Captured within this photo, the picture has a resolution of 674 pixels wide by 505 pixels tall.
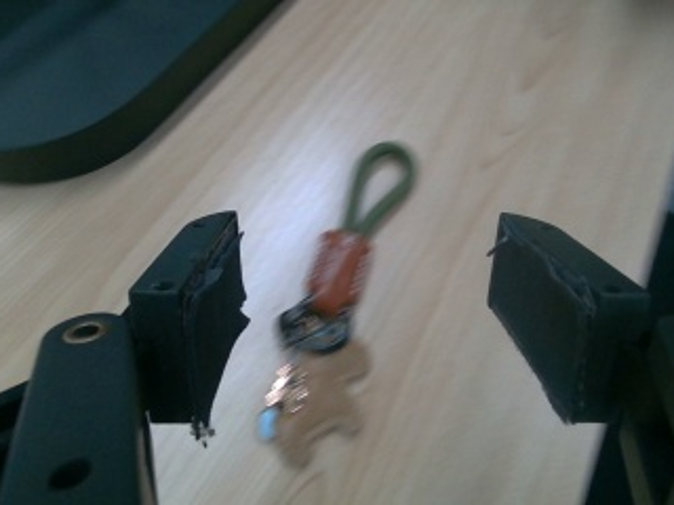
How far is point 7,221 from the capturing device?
0.22 metres

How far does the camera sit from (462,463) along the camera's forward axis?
19.4 centimetres

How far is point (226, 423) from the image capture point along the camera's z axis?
0.19m

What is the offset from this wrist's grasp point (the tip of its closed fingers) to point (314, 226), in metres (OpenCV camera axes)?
(-0.017, -0.009, 0.128)

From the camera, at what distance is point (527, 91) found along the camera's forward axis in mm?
288

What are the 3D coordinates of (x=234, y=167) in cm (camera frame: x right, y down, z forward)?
(-5.5, -4.6, 24.6)

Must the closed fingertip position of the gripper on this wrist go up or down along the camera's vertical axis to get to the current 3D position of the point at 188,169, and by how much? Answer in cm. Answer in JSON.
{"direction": "up", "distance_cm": 4.0}

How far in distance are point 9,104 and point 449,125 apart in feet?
0.81

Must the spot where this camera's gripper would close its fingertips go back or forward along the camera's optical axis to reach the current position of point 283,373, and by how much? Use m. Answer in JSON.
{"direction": "forward", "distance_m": 0.096}

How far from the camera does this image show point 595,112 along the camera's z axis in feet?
0.94

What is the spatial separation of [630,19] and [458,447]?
326 mm

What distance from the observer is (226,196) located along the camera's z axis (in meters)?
0.24

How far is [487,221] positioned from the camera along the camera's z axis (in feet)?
0.80

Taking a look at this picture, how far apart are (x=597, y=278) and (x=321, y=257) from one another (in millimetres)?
150

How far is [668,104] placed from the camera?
0.29 metres

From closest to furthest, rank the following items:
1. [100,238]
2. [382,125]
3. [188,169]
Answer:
1. [100,238]
2. [188,169]
3. [382,125]

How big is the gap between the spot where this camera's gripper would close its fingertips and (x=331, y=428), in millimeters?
119

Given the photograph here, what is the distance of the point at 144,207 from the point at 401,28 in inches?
7.91

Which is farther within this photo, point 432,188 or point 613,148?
point 613,148

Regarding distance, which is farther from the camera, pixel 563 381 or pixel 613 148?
pixel 613 148

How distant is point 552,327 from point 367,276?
14.3 centimetres

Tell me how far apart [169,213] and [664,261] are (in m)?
0.36

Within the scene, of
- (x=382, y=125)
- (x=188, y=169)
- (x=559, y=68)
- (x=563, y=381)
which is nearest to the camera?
(x=563, y=381)

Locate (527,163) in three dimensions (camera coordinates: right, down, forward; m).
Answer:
(0.111, -0.052, 0.264)

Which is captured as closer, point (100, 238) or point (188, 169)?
point (100, 238)

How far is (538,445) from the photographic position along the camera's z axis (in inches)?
7.87

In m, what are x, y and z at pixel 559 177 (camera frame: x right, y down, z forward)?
(0.128, -0.043, 0.262)
